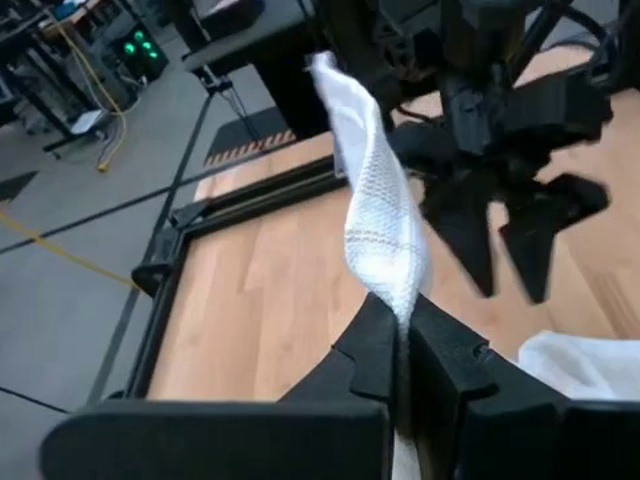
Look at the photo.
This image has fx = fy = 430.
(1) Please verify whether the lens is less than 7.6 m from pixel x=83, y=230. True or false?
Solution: true
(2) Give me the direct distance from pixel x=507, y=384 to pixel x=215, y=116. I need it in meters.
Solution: 3.72 m
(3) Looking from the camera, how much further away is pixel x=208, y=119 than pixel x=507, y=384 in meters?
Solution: 3.51 m
